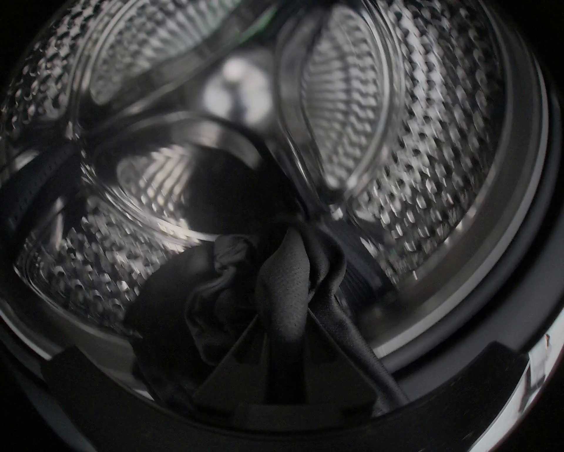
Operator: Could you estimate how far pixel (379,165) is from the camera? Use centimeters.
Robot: I'd say 23.1 centimeters.
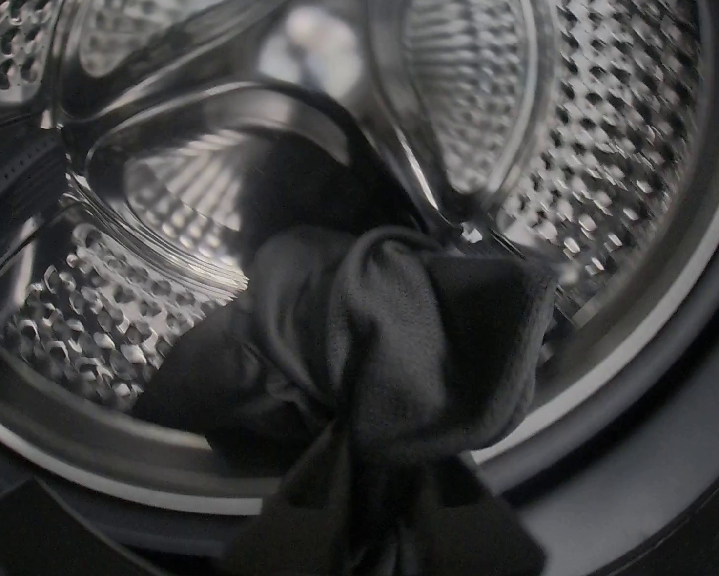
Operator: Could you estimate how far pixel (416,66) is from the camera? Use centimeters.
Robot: I'd say 16.3 centimeters.
